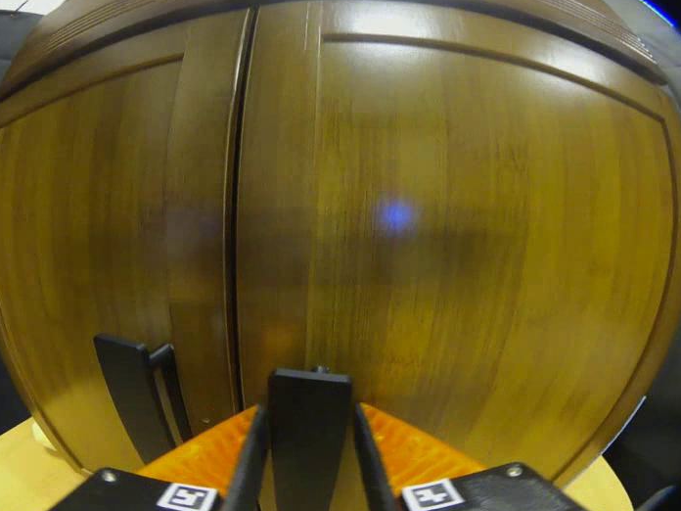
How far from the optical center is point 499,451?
0.461ft

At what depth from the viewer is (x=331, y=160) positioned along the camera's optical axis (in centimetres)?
12.1

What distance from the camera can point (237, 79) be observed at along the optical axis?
0.12 metres

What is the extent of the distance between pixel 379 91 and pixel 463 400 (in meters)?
0.17

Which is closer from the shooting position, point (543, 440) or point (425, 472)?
point (425, 472)

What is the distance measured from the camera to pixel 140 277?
0.14m

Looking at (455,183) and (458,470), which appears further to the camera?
(455,183)

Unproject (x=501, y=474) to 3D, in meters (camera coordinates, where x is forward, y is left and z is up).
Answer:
(0.057, -0.048, -0.067)

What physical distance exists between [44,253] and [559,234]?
0.983 feet

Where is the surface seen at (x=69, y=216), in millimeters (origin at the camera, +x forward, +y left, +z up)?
(133, 160, 29)

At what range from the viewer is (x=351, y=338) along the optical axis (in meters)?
0.13

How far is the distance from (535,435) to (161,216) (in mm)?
260

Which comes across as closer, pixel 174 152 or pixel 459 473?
pixel 459 473

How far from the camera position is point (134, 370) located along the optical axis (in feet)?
0.34

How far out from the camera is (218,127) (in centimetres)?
12.1

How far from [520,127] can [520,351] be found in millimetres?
119

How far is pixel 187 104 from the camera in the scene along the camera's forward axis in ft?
0.39

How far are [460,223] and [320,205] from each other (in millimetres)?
58

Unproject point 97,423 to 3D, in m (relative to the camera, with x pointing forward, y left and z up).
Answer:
(0.160, 0.196, -0.156)

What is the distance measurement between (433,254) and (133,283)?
0.485 feet

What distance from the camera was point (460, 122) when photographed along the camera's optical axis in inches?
4.53
